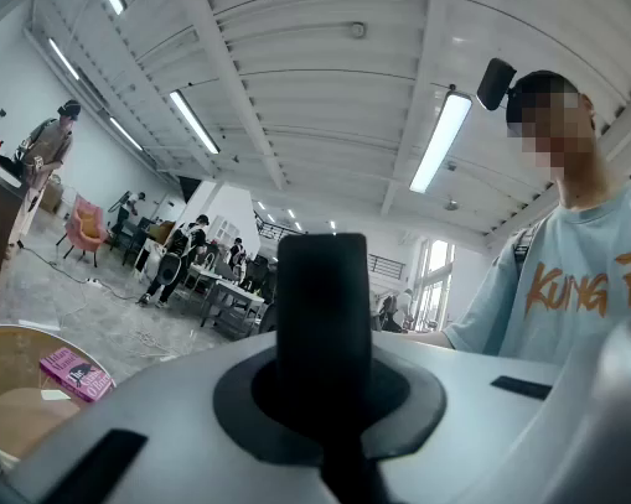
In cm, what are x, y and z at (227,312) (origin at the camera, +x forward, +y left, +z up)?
(322.4, 160.4, -113.7)

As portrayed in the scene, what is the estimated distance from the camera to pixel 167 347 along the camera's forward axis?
181.9cm

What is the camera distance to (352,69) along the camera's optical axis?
132.4cm

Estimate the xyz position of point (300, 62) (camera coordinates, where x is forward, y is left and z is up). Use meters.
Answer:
(1.398, 0.173, 2.004)

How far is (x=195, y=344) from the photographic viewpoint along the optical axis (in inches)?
86.83

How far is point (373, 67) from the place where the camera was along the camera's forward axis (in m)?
1.225

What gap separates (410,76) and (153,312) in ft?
14.530

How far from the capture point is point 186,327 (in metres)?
2.513

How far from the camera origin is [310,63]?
138.4 cm

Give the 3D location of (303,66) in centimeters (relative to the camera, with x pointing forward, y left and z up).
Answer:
(143.6, 14.7, 198.6)

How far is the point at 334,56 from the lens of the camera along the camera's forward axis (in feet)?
4.058

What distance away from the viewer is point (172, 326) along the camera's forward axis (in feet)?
7.642

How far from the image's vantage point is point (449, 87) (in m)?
1.088
